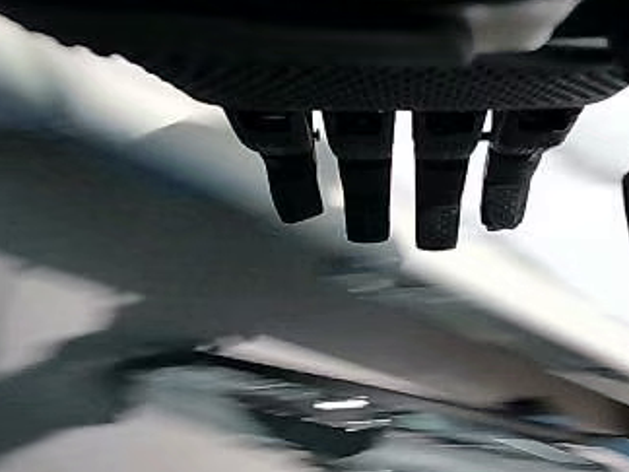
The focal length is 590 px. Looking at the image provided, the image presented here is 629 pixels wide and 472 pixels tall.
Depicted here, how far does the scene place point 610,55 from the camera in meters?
0.058

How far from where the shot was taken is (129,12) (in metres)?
0.063

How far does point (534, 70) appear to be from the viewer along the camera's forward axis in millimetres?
62

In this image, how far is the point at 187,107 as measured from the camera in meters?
0.256

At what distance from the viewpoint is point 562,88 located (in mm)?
63
